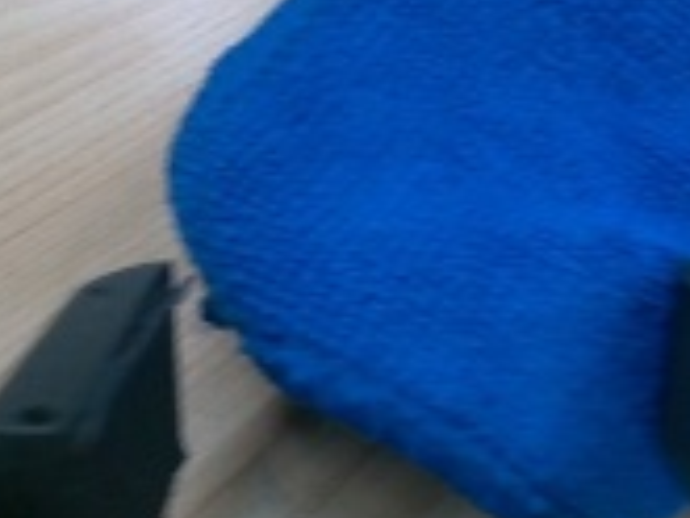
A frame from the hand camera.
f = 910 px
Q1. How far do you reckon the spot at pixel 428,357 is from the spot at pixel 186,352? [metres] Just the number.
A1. 0.041

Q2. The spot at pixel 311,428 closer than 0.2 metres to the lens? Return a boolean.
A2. true

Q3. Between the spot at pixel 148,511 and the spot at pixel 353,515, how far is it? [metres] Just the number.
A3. 0.041

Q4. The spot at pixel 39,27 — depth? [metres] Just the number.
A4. 0.173

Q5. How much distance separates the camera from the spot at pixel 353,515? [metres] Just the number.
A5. 0.118

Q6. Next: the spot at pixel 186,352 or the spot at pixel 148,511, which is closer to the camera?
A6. spot at pixel 148,511

